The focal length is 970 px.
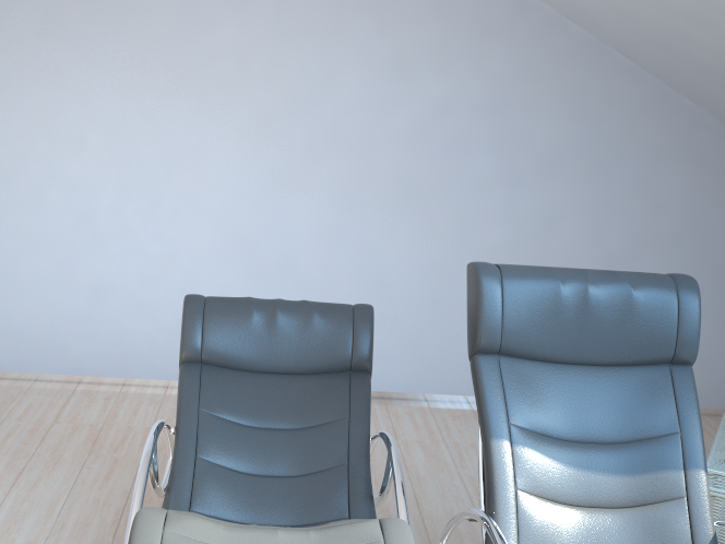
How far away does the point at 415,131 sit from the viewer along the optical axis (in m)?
5.34

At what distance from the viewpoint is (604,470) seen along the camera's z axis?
298cm

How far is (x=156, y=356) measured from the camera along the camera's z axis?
547cm

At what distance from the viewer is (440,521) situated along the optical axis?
4112 millimetres

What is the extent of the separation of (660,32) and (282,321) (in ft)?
7.34

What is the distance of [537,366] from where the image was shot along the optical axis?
10.2 ft

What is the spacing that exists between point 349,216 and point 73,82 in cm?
166

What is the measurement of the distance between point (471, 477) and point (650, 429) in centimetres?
168

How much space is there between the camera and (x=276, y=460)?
3.32 meters

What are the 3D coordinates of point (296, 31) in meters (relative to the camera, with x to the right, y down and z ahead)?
(-0.35, -1.29, 5.18)

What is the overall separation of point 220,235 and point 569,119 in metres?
2.04

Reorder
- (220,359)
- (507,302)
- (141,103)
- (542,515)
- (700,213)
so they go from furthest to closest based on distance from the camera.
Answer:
(700,213) → (141,103) → (220,359) → (507,302) → (542,515)

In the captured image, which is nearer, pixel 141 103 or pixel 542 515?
pixel 542 515

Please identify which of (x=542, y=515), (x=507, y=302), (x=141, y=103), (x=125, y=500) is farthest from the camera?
(x=141, y=103)

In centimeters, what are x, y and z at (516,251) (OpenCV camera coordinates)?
(87, -11, 552)

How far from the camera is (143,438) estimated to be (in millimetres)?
4731

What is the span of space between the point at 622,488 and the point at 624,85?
9.91ft

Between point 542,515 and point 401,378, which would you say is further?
point 401,378

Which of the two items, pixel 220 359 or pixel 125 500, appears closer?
pixel 220 359

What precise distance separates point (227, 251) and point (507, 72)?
182 cm

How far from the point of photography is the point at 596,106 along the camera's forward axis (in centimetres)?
540

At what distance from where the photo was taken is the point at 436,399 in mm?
5663

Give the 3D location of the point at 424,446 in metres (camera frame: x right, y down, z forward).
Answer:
(0.31, 0.89, 4.95)
